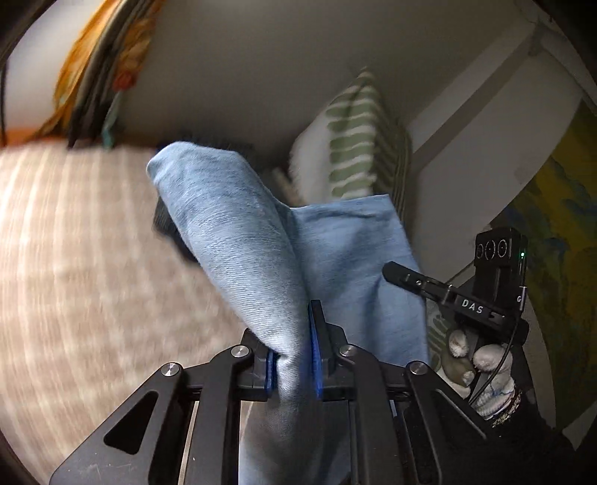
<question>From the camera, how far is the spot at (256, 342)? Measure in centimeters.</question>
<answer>About 8.6 centimeters</answer>
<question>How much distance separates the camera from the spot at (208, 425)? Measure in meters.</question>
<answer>About 0.042 meters</answer>
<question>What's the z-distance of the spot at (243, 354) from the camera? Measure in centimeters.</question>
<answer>About 7.5 centimeters</answer>
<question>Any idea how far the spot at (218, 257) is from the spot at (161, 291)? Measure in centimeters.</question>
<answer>About 17.8 centimeters</answer>
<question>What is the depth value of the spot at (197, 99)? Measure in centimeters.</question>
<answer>About 33.7 centimeters</answer>
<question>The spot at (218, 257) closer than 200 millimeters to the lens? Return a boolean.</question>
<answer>True</answer>
